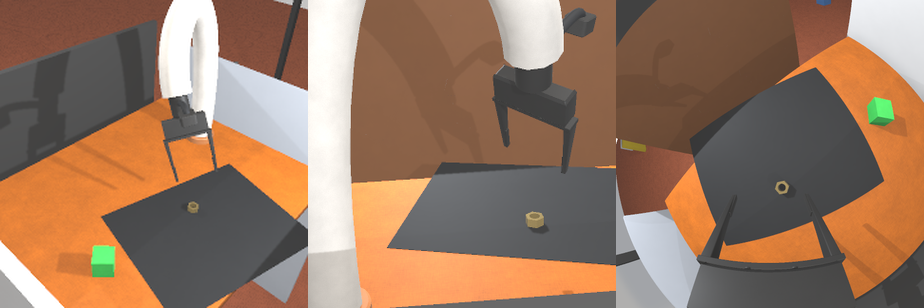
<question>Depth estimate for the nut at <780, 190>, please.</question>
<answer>274 mm</answer>
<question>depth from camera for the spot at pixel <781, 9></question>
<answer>340 mm</answer>
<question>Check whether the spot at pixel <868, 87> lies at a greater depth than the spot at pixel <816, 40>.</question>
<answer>No</answer>
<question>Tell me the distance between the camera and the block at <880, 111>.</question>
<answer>207 mm</answer>
